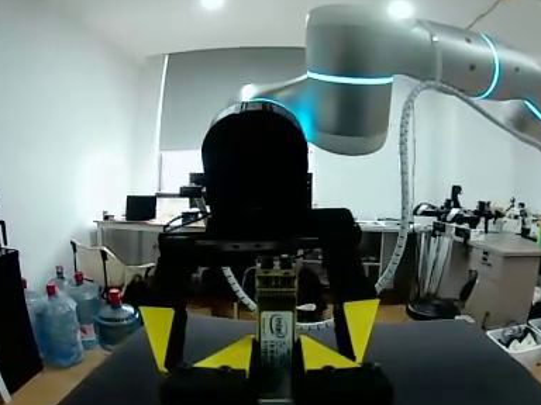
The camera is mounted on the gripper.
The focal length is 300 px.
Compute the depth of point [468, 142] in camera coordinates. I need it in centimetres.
259.2
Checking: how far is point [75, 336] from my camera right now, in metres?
1.319
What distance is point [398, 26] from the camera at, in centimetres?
25.1
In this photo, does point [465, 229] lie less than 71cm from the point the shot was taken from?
No.
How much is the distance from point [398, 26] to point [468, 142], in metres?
3.086
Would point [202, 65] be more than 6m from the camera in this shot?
No.
